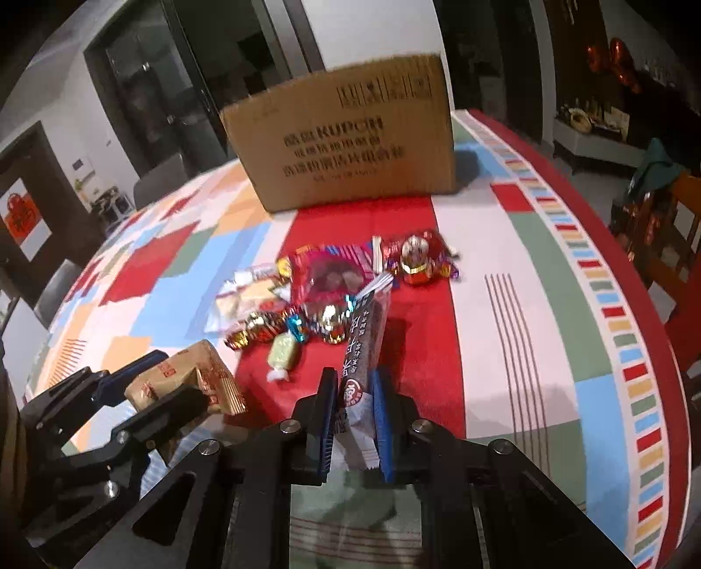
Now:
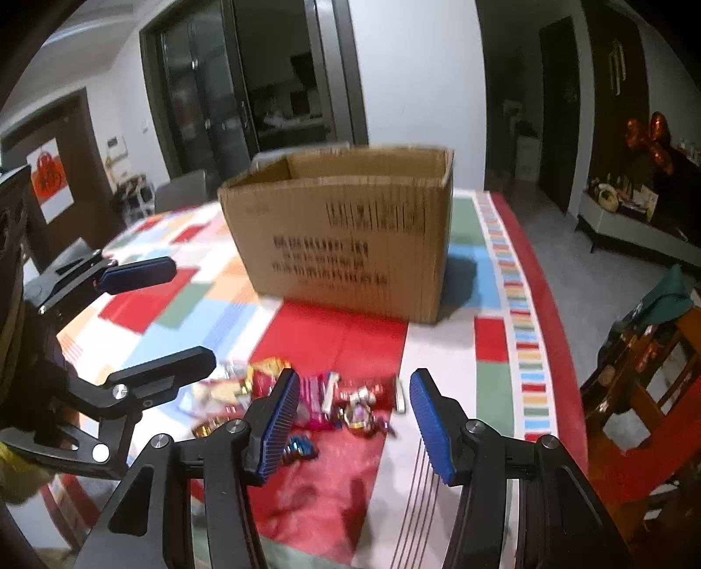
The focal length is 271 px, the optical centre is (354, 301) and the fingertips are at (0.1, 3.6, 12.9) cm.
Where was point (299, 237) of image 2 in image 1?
[311, 130]
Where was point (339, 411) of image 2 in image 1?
[392, 265]
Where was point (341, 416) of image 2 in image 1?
[396, 270]
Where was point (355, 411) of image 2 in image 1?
[411, 257]
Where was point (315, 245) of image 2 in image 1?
[329, 133]
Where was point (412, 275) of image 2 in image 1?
[427, 140]
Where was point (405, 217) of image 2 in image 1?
[412, 84]
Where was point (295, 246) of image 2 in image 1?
[308, 139]
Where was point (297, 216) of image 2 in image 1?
[308, 107]
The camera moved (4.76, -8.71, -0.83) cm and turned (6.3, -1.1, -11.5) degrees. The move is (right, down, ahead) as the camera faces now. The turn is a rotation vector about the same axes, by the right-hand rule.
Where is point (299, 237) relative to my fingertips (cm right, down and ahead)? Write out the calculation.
Match in image 1: (311, 130)
Lens distortion: too large to triangulate
Depth ≈ 25.1 cm
Right of the camera ≈ -5.3 cm
Down from the camera ≈ -6.1 cm
From the fingertips = (right, down, depth) - fingertips = (-5.3, -6.1, 25.1) - (0.1, 3.6, 12.9) = (-5.4, -9.7, 12.2) cm
Would the fingertips close on that exact spot? no
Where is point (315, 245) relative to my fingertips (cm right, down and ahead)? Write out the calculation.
Match in image 1: (329, 133)
Lens distortion: too large to triangulate
Depth ≈ 25.1 cm
Right of the camera = (x - centre x) · depth / focal length = (315 - 354) · 25.1 / 271 = -3.6 cm
Down from the camera = (y - centre y) · depth / focal length = (245 - 301) · 25.1 / 271 = -5.2 cm
From the fingertips = (right, down, depth) - fingertips = (-3.6, -5.2, 25.1) - (0.1, 3.6, 12.9) = (-3.7, -8.8, 12.2) cm
Would the fingertips close on that exact spot? no
